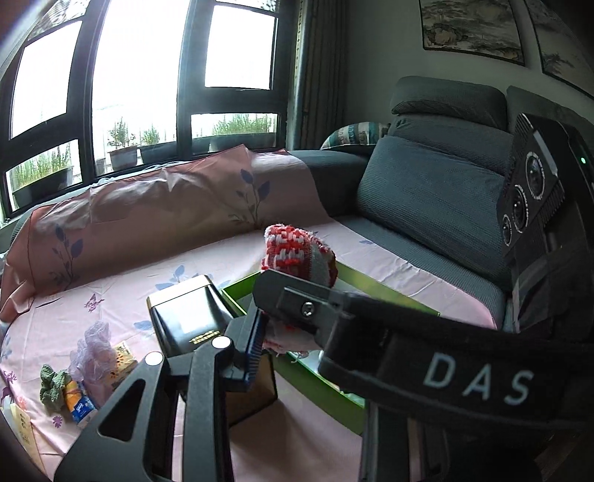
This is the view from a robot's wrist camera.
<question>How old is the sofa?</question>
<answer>Can't tell from a photo</answer>
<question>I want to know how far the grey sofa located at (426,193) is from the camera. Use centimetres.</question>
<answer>approx. 64.9cm</answer>
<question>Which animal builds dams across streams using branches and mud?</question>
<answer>The beaver</answer>
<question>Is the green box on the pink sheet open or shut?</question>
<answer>Open</answer>
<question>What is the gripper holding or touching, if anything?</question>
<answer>It seems to be holding a red and white knitted-looking item, though the jaws partly hide the contact.</answer>
